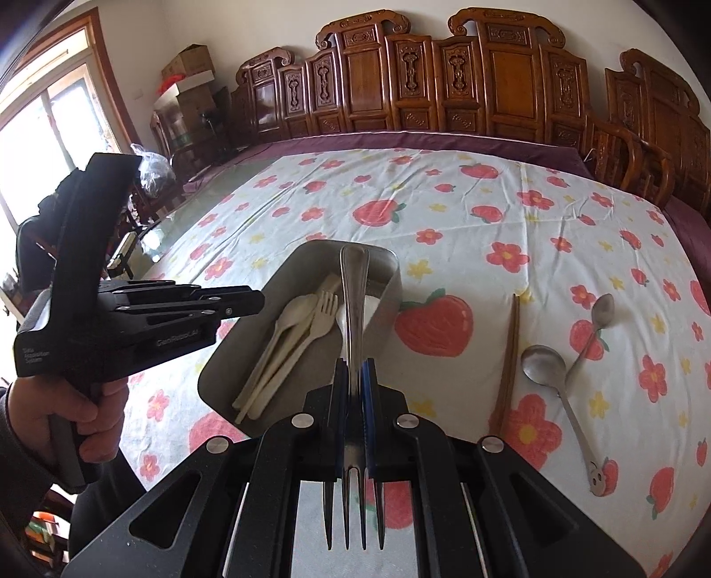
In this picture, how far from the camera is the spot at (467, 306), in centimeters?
26.6 cm.

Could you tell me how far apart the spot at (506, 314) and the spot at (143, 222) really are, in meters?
1.692 m.

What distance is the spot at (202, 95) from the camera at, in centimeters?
129.8 cm.

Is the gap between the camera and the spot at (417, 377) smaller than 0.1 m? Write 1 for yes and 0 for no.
0

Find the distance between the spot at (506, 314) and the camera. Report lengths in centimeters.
24.8 cm.

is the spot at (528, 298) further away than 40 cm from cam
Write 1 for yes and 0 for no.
0

